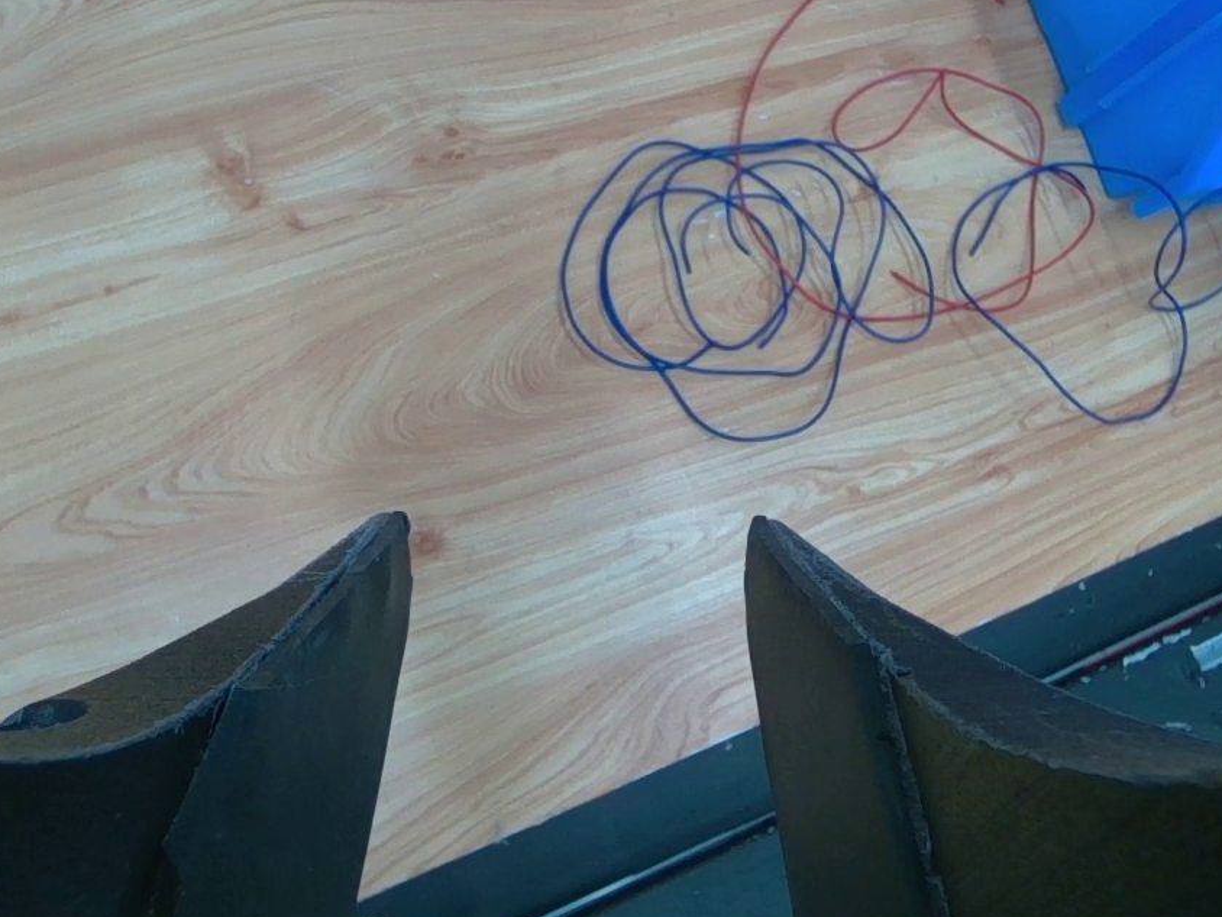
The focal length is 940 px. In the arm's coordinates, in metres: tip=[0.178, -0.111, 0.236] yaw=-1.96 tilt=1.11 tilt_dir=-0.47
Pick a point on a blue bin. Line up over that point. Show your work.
Blue bin: at (1177, 35)
Spot straight below the gripper: (474, 601)
Offset right in the picture ≈ 0.285 m
Offset up in the picture ≈ 0.240 m
Picture right, in the arm's axes = (cos(yaw), sin(yaw)) = (cos(-1.96), sin(-1.96)) = (-0.379, -0.925)
Picture up, in the arm's axes = (-sin(yaw), cos(yaw)) = (0.925, -0.379)
Move = offset right × picture right + offset up × picture up = 0.285 × (-0.379, -0.925) + 0.240 × (0.925, -0.379) = (0.114, -0.355) m
Target = tip + move = (0.178, -0.111) + (0.114, -0.355) = (0.292, -0.466) m
Distance to move = √(0.114² + (-0.355)²) = 0.373 m
Already lined up (within 0.02 m)? 0.373 ≥ 0.02, so no
